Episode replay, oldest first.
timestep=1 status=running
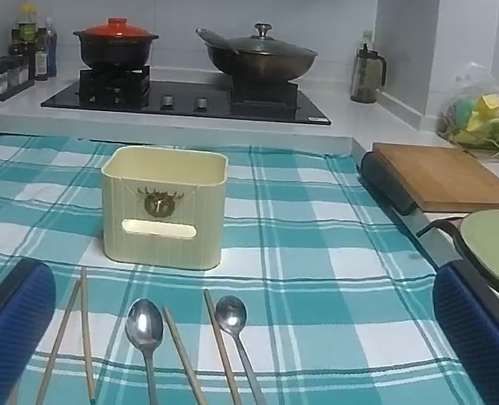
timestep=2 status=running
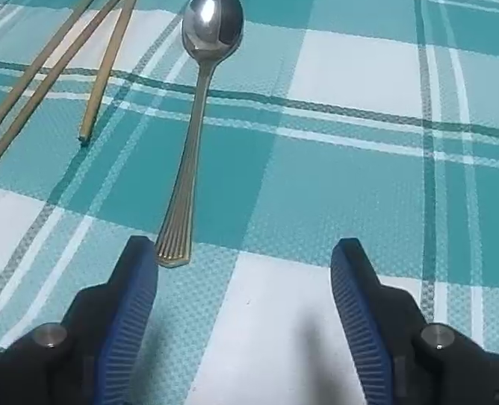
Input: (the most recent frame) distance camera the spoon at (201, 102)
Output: 24.5 cm
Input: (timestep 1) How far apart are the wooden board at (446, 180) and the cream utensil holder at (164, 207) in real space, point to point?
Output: 49.7 cm
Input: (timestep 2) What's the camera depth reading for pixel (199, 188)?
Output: 20.8 cm
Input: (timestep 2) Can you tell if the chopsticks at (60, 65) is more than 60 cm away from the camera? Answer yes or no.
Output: no
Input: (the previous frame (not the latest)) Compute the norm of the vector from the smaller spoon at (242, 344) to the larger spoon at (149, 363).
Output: 10.2 cm
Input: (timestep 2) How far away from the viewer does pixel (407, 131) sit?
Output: 22.8 cm
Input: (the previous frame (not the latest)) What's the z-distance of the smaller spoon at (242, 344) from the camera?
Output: 47.9 cm
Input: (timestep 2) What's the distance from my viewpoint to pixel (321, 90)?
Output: 24.9 cm
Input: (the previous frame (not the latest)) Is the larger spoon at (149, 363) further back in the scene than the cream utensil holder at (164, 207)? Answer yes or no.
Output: no
